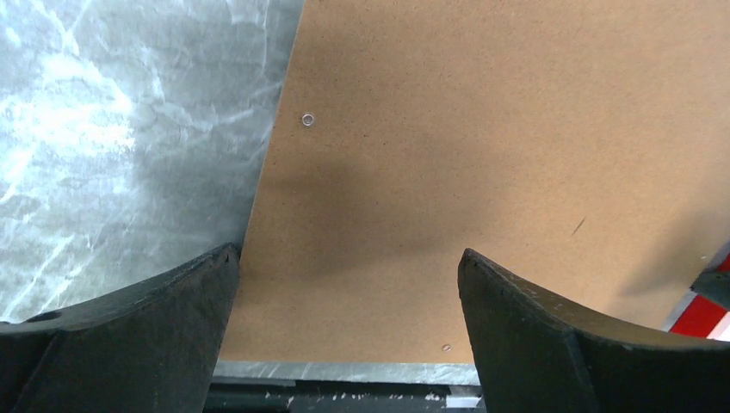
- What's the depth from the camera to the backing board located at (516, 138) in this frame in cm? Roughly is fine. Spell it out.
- seventeen centimetres
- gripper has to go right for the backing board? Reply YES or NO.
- YES
